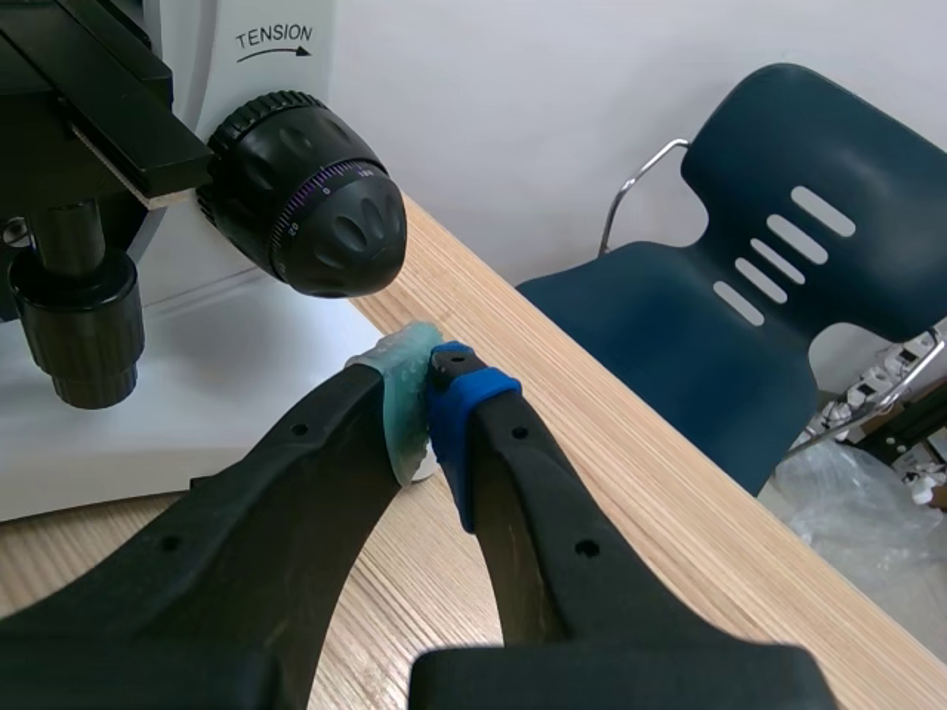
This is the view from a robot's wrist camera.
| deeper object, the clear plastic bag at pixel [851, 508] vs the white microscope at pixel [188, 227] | the clear plastic bag |
